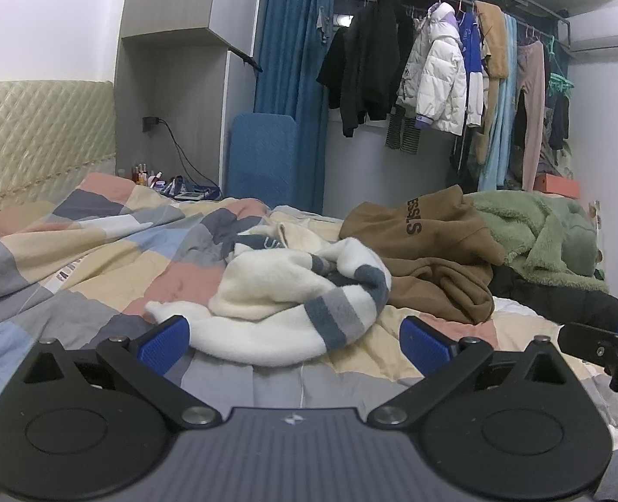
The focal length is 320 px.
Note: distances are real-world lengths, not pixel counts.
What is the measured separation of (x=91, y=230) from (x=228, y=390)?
52.8cm

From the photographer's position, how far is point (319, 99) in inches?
95.20

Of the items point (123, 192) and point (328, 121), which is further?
point (328, 121)

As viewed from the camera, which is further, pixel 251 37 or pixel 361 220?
pixel 251 37

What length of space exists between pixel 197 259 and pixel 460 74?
62.03 inches

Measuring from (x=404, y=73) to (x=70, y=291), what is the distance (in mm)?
2121

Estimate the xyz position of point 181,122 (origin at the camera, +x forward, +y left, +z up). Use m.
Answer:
(1.721, 0.763, 0.775)

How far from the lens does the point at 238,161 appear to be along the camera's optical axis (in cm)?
183.1

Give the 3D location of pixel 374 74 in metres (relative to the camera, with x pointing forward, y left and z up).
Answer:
(1.484, -0.354, 0.918)

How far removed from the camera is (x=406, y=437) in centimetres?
5.3

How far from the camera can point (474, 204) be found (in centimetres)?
96.5

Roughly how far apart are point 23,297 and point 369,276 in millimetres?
694

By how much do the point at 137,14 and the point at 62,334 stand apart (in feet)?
5.150

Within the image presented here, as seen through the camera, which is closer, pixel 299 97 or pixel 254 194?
pixel 254 194

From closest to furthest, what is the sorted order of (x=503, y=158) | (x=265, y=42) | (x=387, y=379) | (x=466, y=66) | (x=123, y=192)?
(x=387, y=379) < (x=123, y=192) < (x=466, y=66) < (x=503, y=158) < (x=265, y=42)

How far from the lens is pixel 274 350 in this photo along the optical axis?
1.678ft

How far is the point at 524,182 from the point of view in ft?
5.368

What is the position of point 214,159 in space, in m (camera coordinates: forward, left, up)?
(1.817, 0.563, 0.548)

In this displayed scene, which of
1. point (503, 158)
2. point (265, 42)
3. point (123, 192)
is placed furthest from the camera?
point (265, 42)

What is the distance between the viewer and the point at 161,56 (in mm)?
1542

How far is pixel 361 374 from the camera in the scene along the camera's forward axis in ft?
1.714

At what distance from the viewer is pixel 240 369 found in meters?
0.488

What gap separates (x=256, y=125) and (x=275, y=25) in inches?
46.41
